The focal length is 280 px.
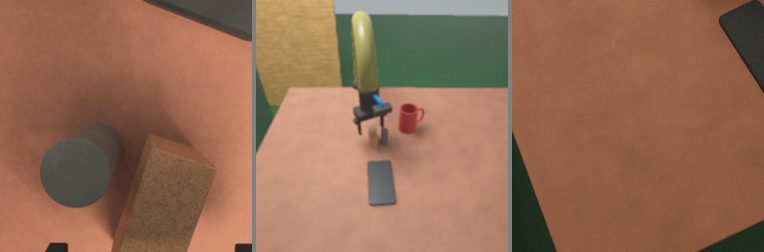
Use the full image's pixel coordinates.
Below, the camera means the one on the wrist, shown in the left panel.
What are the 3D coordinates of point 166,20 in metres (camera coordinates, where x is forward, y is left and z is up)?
(0.153, -0.022, 0.057)

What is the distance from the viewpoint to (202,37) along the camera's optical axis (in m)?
0.153

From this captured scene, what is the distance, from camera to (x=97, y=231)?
166mm

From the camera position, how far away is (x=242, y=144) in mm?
157

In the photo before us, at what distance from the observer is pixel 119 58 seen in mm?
157

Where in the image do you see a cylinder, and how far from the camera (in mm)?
(81, 166), 98 mm

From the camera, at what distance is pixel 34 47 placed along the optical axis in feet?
0.520

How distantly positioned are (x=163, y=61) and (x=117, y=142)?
0.053 metres

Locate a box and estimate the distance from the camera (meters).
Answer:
(163, 202), 0.113 meters

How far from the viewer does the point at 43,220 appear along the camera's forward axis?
167 millimetres

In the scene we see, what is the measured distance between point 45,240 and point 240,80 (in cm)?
14.6

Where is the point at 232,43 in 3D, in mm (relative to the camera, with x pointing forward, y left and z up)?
(153, -58, 45)

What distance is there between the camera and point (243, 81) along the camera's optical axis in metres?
0.154

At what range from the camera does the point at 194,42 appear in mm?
154
